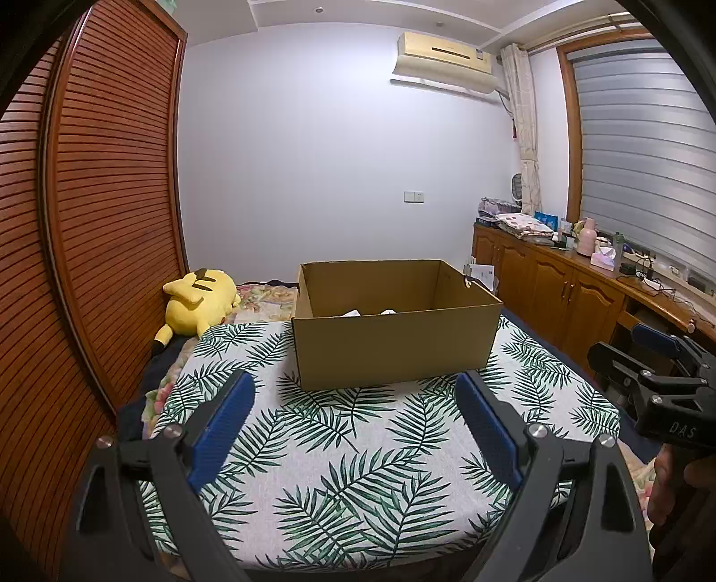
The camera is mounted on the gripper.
Q: Compute the depth of point <209, 298> in camera coordinates.
(a) 3.2 feet
(b) 5.6 feet
A: a
Q: At what distance from the camera does point <271, 188> appear?
(a) 6.2 feet
(b) 3.7 feet
A: a
Q: Depth reading at point <547, 224>?
(a) 2.0 feet
(b) 5.4 feet
(c) 1.2 feet
(d) 3.3 feet
A: b
Q: Distance of point <526, 105> from the lens?
(a) 10.1 feet
(b) 2.3 feet
(c) 4.8 feet
A: c
Q: Please tell me the depth of point <212, 192> as seen from the camera.
(a) 6.0 feet
(b) 12.0 feet
(c) 8.5 feet
A: a
Q: Quick one: depth of point <445, 144>?
(a) 3.7 feet
(b) 10.8 feet
(c) 6.3 feet
(d) 18.4 feet
A: c
Q: From this vantage point, how far off is point <250, 361>?
(a) 2.7 feet
(b) 1.5 feet
(c) 0.8 feet
(d) 0.4 feet
A: b
